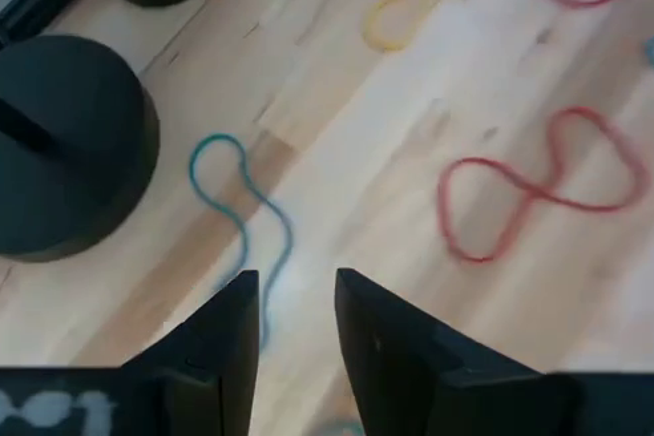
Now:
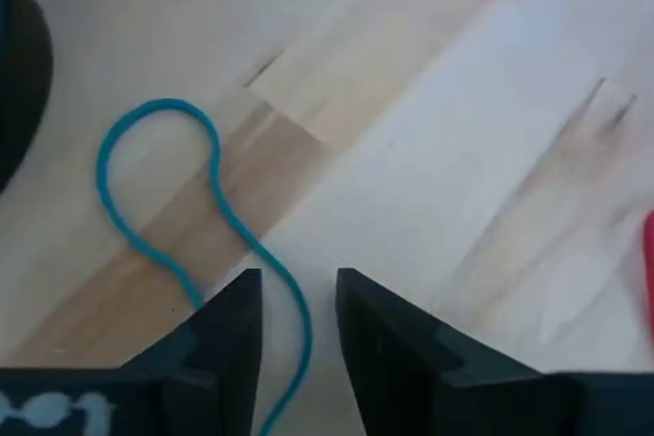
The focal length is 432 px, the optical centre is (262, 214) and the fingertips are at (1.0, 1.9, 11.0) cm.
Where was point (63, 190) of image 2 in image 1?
[176, 182]
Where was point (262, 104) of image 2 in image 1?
[264, 130]
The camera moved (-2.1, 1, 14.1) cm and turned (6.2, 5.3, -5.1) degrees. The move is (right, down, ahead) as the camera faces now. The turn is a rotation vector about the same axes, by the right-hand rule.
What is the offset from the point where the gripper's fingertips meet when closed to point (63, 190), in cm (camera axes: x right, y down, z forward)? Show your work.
Match in image 1: (176, 182)
Lens distortion: small
Corrected for the turn = (176, 182) rotated by (-6.2, -5.3, 5.1) degrees = (135, 219)
Disparity in x = 135 - 63 = 72 px
Pixels from centre = 135 - 262 = -127 px
Depth = (focal length * move right - pixels from centre * move ahead) / disparity = (432 * (-2.1) - (-127) * 14.1) / 72 = (-907.2 - (-1790.7)) / 72 = 883.5 / 72 = 12.3 cm
Right of the camera = (x - centre x) * depth / focal length = (63 - 262) * 12.3 / 432 = -5.7 cm
Down from the camera = (y - centre y) * depth / focal length = (190 - 214) * 12.3 / 432 = -0.7 cm
From the fingertips = (right, down, depth) - fingertips = (-5.7, -0.7, 12.3) - (1.0, 1.9, 11.0) = (-6.7, -2.6, 1.3) cm
If I closed now, would that point be between the fingertips? no
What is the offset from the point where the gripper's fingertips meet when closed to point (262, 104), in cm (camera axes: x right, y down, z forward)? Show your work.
Match in image 1: (264, 130)
Lens distortion: small
Corrected for the turn = (264, 130) rotated by (-6.2, -5.3, 5.1) degrees = (230, 176)
Disparity in y = 176 - 104 = 72 px
Pixels from centre = 176 - 214 = -38 px
Depth = (focal length * move down - pixels from centre * move ahead) / disparity = (432 * 1 - (-38) * 14.1) / 72 = (432 - (-535.8)) / 72 = 967.8 / 72 = 13.4 cm
Right of the camera = (x - centre x) * depth / focal length = (262 - 262) * 13.4 / 432 = 0.0 cm
Down from the camera = (y - centre y) * depth / focal length = (104 - 214) * 13.4 / 432 = -3.4 cm
From the fingertips = (right, down, depth) - fingertips = (0.0, -3.4, 13.4) - (1.0, 1.9, 11.0) = (-1.0, -5.3, 2.4) cm
If I closed now, would that point be between the fingertips? no
